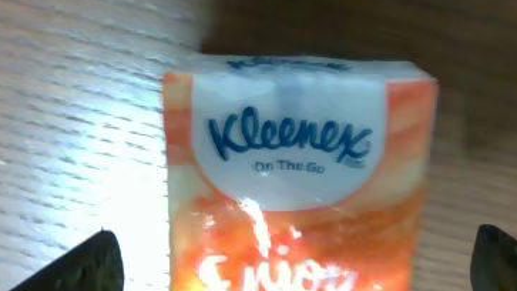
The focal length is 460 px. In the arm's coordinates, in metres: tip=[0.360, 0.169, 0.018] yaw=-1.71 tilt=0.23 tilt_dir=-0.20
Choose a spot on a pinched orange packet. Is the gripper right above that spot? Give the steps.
Pinched orange packet: at (298, 131)
Where the gripper would land: (288, 270)
Offset right in the picture: about 0.002 m
Offset up in the picture: about 0.032 m
Picture right, in the arm's axes = (cos(yaw), sin(yaw)) = (cos(-1.71), sin(-1.71)) = (-0.139, -0.990)
Picture up, in the arm's axes = (-sin(yaw), cos(yaw)) = (0.990, -0.139)
Move = offset right * picture right + offset up * picture up = 0.002 * (-0.139, -0.990) + 0.032 * (0.990, -0.139) = (0.031, -0.006) m
New position = tip + move = (0.360, 0.169) + (0.031, -0.006) = (0.391, 0.163) m
Length of the move = sqrt(0.031^2 + (-0.006)^2) = 0.032 m
Lined up (within 0.02 m)? 0.032 >= 0.02, so no
